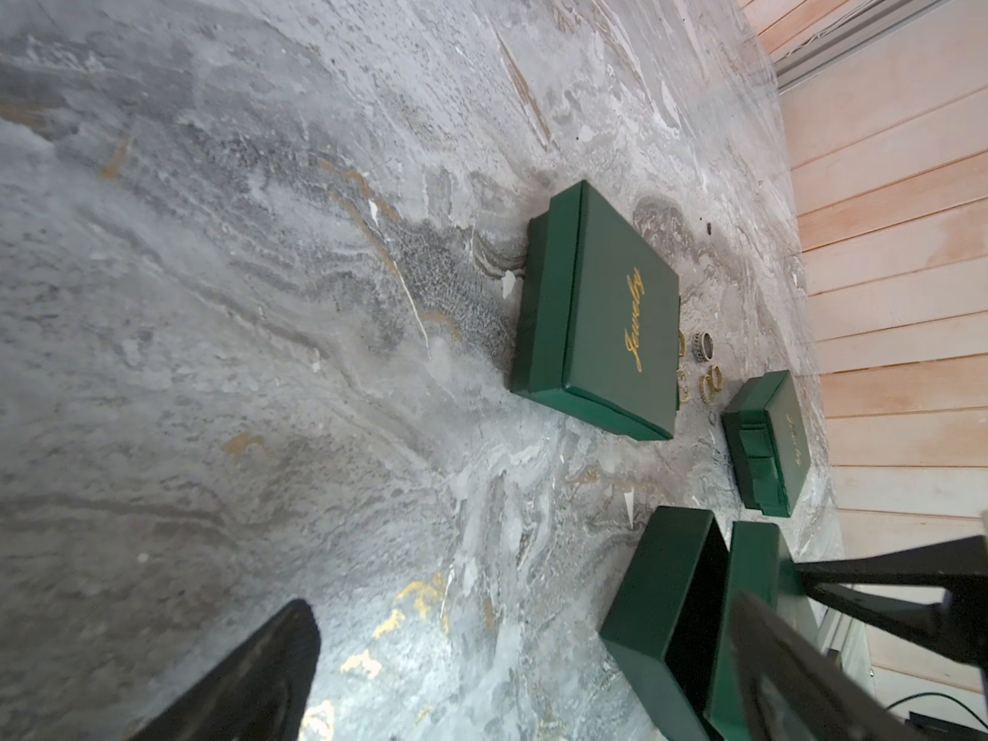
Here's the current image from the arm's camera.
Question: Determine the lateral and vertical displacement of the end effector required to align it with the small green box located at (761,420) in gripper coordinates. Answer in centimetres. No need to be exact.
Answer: right: 18 and down: 7

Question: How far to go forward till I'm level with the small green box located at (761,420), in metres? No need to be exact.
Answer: 0.19

